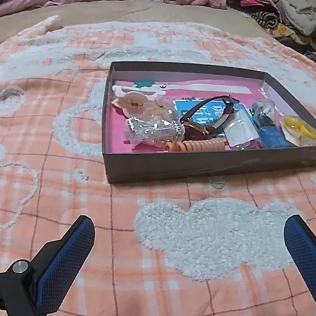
The shallow box at pixel (218, 167) — depth?
Approx. 241 mm.
Which one is more distant from the lens: the surface at (199, 111) or the surface at (308, 66)?
The surface at (308, 66).
Estimate the camera's range to the surface at (212, 299).
Approx. 163 mm.
